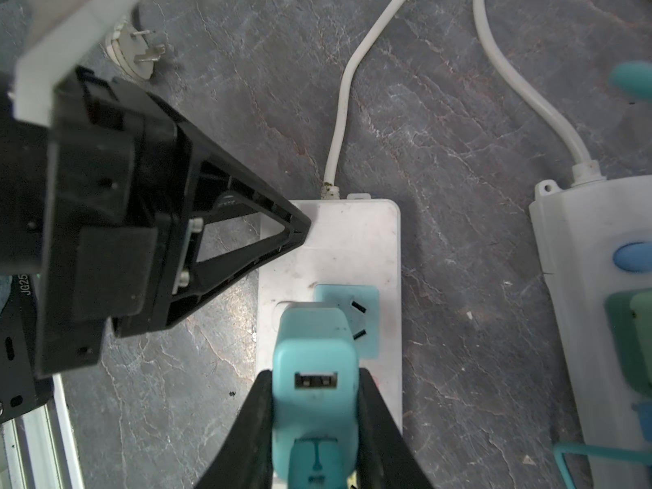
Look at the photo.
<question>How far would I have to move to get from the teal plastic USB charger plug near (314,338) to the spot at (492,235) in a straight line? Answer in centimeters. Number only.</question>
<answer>13.7</answer>
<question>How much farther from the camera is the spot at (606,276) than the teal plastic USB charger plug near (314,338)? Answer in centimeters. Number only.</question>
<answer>5.1</answer>
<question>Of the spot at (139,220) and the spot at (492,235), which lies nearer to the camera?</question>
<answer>spot at (139,220)</answer>
